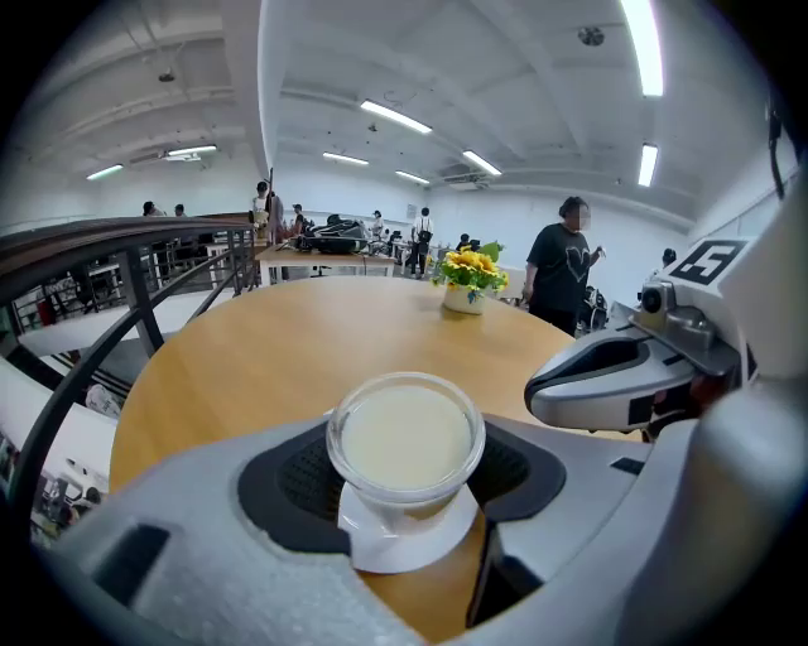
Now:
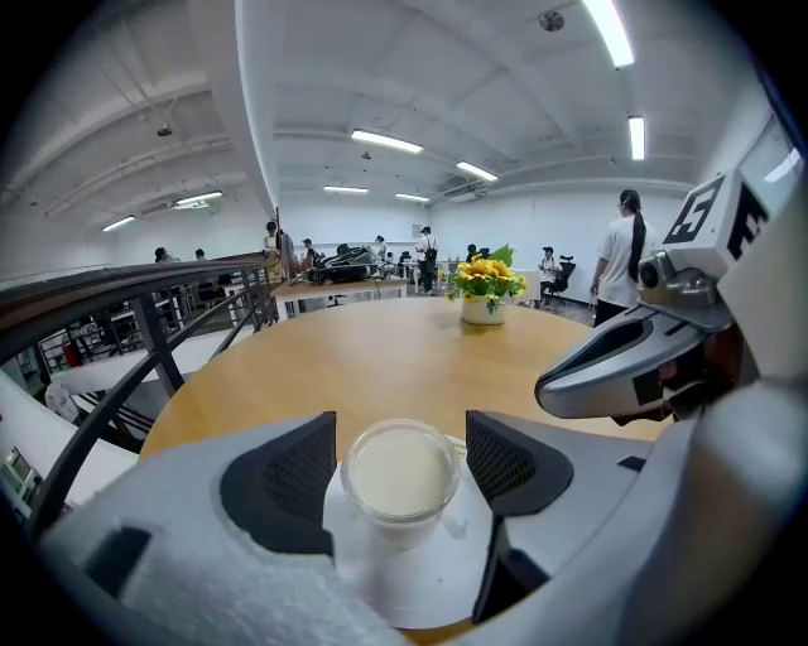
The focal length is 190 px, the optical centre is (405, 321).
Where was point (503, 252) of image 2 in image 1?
[491, 248]
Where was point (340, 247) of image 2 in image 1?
[331, 217]
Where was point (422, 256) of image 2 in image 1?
[415, 238]
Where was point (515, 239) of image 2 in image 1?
[506, 236]
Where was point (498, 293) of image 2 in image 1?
[479, 285]
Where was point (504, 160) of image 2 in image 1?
[511, 157]
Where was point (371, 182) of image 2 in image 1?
[373, 155]
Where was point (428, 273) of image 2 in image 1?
[420, 255]
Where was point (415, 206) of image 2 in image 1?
[414, 186]
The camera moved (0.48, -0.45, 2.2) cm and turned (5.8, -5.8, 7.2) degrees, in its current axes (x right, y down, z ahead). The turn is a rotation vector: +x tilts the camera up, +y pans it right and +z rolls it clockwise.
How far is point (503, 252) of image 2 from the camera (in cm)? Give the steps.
In image 1: (491, 248)
Lens distortion: too large to triangulate
Depth by eye ~ 47.7 cm
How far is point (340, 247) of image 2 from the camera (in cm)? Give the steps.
In image 1: (331, 217)
Lens distortion: too large to triangulate
Depth by eye ~ 300.0 cm
